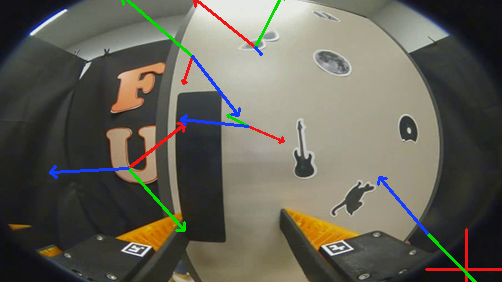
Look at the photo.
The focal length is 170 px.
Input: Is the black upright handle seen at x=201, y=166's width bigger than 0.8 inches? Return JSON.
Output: {"estimate": true}
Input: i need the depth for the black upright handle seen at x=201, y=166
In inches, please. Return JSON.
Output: {"estimate_in": 4.6}
